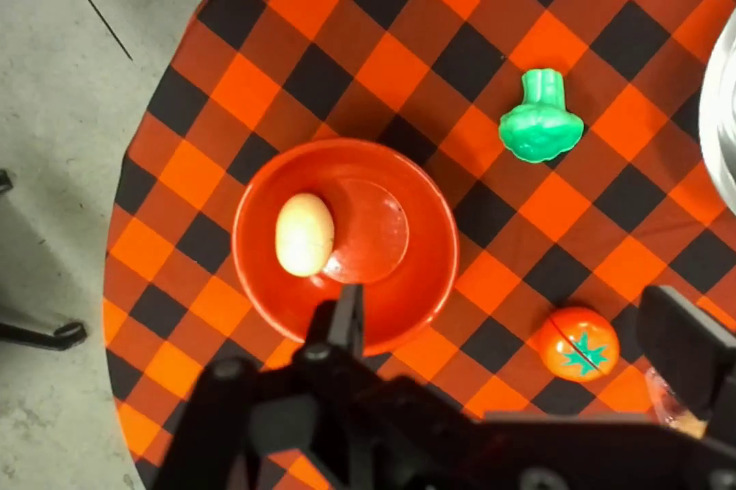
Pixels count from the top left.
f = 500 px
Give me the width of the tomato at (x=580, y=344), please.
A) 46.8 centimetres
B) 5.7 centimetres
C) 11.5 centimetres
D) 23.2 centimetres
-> B)
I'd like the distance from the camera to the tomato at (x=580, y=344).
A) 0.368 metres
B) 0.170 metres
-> A)
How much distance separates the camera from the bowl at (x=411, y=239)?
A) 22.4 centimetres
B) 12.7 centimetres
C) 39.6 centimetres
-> C)
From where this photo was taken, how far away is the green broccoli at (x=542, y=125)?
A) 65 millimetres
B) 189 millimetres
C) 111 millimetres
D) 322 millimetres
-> D)
